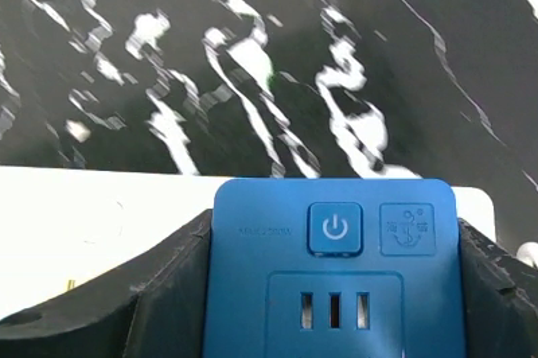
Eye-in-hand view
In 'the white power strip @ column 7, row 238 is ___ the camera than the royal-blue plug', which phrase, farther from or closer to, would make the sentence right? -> Farther from.
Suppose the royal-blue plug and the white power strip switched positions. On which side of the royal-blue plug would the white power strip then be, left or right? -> Right.
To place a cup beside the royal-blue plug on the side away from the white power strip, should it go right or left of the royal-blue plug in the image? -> Right.
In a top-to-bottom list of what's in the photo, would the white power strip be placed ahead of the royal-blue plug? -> Yes.
